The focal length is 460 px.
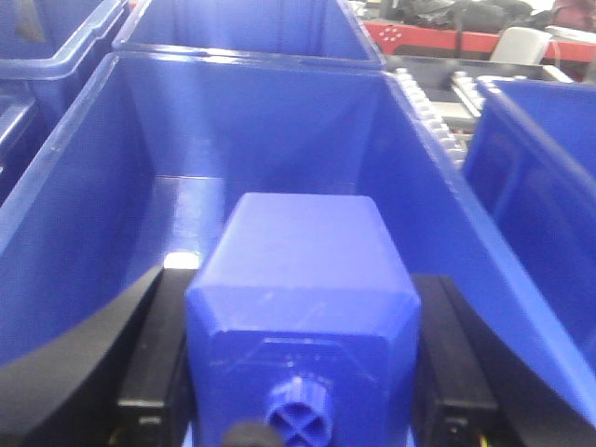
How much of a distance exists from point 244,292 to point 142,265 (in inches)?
17.51

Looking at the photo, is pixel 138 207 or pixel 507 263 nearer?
pixel 507 263

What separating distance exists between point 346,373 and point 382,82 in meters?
0.542

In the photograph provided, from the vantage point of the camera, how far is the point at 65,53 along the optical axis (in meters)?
0.471

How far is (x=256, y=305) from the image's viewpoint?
0.268 ft

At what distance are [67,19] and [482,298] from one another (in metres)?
0.705

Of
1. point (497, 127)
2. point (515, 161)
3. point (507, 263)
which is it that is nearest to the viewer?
point (507, 263)

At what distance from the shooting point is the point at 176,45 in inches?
36.17

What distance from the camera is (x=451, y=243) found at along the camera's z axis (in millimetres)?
385

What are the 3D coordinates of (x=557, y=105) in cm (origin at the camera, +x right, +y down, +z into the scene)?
(36.1, -13.0, 61.6)

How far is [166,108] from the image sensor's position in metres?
0.579

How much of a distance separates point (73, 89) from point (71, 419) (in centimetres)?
47.6

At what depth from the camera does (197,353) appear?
3.35 inches

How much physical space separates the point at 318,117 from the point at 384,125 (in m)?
0.089

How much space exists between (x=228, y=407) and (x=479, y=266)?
30.1 cm

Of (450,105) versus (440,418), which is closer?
(440,418)

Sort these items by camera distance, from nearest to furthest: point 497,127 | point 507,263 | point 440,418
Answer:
point 440,418, point 507,263, point 497,127

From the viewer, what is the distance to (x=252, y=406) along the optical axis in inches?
3.31

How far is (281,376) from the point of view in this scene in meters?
0.081

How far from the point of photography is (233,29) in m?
0.957

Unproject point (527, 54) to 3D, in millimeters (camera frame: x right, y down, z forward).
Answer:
(1076, -666, 2066)

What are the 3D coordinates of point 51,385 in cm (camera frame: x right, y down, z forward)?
(-3.4, 2.7, 6.8)

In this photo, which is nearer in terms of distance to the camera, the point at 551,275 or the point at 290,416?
the point at 290,416
